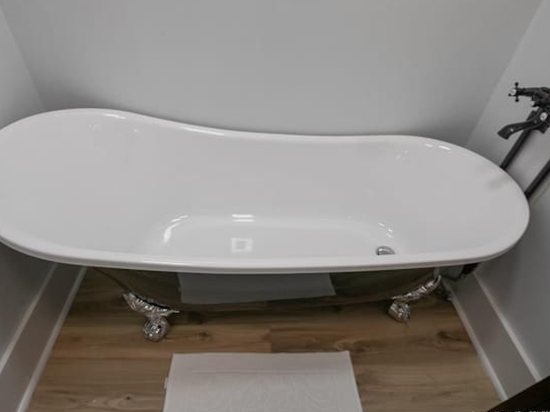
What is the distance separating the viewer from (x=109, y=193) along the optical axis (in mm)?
1073

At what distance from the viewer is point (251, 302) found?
36.5 inches

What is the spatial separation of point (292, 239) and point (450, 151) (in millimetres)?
628

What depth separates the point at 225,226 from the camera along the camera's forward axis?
4.11 ft

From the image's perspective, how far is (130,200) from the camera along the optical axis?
1.13 metres

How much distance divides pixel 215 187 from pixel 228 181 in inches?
2.3

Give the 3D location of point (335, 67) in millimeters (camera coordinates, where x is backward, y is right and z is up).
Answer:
(-1067, 194, 450)

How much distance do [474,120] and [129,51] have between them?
4.00 ft

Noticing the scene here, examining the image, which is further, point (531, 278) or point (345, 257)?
point (531, 278)

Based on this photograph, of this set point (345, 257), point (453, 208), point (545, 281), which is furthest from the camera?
point (453, 208)

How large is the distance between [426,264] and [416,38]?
0.71 m

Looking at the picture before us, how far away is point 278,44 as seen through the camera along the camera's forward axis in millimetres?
1006

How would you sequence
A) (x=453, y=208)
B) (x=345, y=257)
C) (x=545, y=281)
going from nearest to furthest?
(x=345, y=257) → (x=545, y=281) → (x=453, y=208)

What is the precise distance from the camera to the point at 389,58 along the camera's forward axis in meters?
1.06

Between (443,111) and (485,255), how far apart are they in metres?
0.62

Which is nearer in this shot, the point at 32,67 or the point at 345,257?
the point at 345,257

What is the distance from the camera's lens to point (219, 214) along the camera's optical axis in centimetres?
126

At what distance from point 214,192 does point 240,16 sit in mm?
600

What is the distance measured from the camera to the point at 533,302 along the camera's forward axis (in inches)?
39.6

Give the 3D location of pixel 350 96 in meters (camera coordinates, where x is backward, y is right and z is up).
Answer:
(-1.14, 0.26, 0.38)

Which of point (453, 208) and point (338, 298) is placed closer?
point (338, 298)

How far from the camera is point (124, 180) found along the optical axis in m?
1.11

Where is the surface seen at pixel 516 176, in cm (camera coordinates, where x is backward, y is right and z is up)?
(-109, 76, 9)
